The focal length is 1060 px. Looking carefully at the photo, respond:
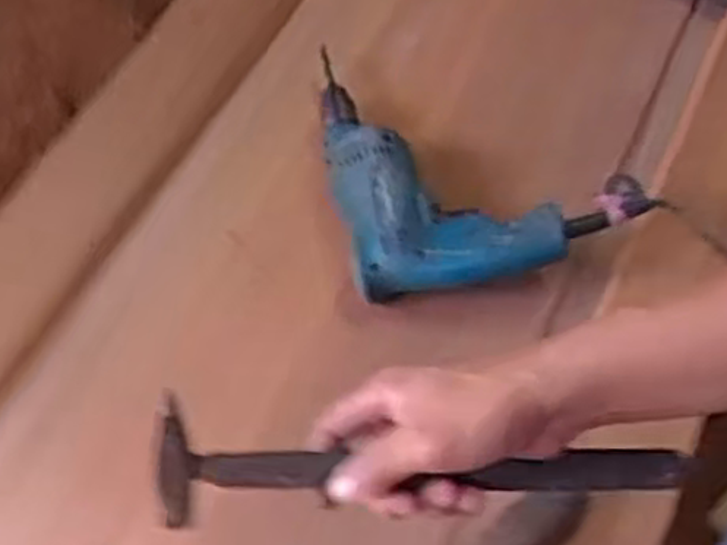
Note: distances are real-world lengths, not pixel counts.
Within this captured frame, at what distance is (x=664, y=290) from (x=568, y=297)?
0.077 m

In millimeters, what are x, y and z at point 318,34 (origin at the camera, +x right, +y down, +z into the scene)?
(-42, -222, 982)

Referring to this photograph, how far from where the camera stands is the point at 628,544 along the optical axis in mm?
705

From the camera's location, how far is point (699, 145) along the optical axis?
0.922 metres

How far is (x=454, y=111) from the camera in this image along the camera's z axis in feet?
3.145

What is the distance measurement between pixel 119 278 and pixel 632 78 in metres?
0.502

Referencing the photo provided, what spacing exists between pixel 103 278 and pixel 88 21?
0.451 metres

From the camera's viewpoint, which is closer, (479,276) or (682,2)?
(479,276)

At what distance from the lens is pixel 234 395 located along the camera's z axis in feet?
2.806

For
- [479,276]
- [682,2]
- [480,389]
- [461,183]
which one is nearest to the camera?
[480,389]

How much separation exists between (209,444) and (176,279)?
14.0 centimetres

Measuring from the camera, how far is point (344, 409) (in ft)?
1.930

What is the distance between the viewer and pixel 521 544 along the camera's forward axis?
27.91 inches

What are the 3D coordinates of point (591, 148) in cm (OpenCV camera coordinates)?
(20.7, -11.3, 95.6)

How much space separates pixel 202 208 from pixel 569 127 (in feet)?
1.115

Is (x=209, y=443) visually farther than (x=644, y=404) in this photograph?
Yes

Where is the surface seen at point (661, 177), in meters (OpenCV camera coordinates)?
(0.255, -0.081, 0.900)

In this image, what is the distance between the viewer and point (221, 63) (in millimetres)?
996

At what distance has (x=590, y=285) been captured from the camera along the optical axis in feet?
2.825

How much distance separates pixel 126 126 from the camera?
0.924 metres

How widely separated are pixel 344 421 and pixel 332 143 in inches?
13.89

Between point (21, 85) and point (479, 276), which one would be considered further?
point (21, 85)

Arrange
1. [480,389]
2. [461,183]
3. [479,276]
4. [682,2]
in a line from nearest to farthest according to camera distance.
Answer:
1. [480,389]
2. [479,276]
3. [461,183]
4. [682,2]
